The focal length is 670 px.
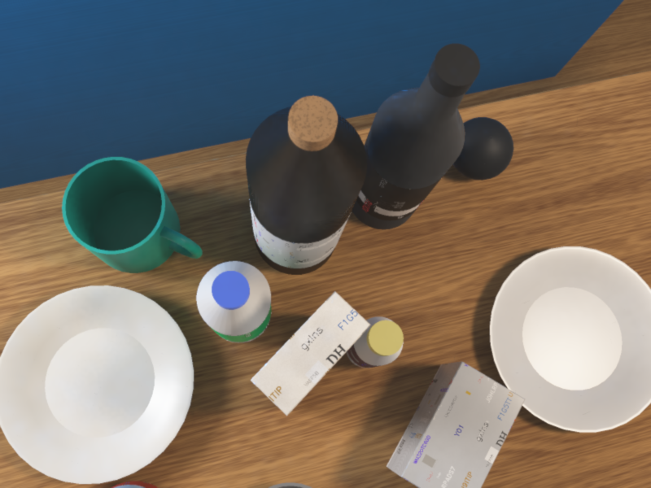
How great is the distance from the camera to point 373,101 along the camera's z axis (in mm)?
1443

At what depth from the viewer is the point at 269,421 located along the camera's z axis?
0.67 metres

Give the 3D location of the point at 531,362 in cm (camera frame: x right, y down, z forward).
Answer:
(21.5, 12.3, 69.4)

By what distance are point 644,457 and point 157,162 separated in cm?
110.5

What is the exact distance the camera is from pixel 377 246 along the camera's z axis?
712 millimetres

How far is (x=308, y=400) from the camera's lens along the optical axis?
672 mm

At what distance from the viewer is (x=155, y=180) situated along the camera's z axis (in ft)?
1.99

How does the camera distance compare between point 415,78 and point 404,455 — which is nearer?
point 404,455

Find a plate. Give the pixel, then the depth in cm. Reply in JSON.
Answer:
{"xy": [94, 385], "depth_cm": 65.5}

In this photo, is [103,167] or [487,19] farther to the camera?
[487,19]

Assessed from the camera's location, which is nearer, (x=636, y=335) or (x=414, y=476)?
(x=414, y=476)

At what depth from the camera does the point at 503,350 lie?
26.81 inches

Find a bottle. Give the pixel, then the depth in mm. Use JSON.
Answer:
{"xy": [377, 344], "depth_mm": 567}

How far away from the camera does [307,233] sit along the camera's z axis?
1.682ft

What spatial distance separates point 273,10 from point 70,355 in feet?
1.97

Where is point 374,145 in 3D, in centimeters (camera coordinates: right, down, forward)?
(4.0, -8.0, 54.1)

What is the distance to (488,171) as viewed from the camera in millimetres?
688

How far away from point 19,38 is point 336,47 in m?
0.51

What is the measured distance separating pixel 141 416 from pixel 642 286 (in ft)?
1.75
